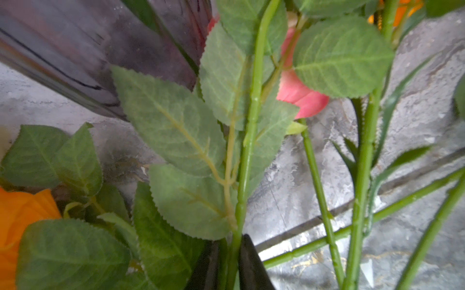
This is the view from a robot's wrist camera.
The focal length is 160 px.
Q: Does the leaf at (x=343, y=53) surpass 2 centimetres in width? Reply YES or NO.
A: YES
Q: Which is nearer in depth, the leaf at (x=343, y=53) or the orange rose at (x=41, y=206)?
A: the leaf
